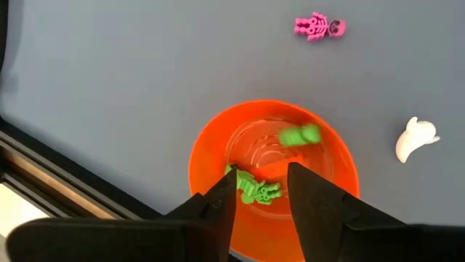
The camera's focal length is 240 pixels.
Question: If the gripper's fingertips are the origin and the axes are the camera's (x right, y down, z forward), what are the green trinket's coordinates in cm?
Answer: 1.0, 2.8, 8.5

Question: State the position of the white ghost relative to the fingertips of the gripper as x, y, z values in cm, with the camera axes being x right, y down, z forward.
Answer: 11.2, -1.6, 4.8

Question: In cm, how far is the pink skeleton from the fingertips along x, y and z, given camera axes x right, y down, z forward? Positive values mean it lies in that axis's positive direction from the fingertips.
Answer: 4.9, -9.4, 5.5

